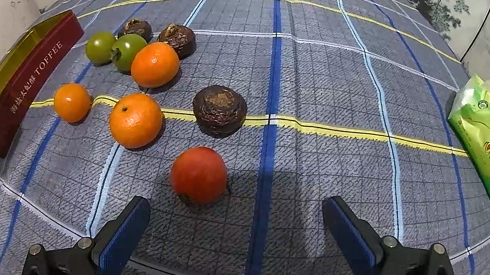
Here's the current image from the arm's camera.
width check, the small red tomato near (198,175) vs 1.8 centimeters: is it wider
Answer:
Yes
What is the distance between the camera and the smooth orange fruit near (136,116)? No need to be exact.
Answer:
12 centimeters
